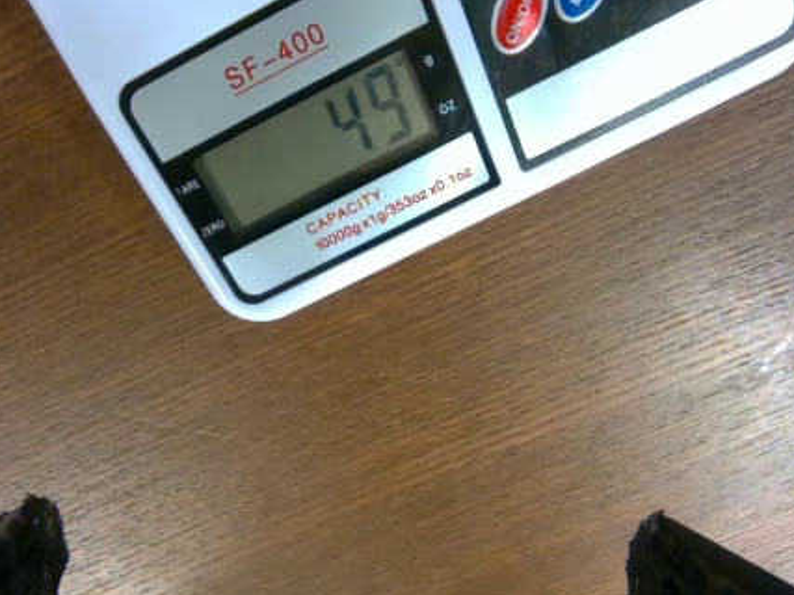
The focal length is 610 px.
<question>Would moving the gripper 30 millimeters in its pointing direction leave it still before the scale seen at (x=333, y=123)? (Y/N)</question>
<answer>Y</answer>
<question>From the jaws, how far left or right is the scale?</question>
<answer>About 5 millimeters to the left, I think.</answer>
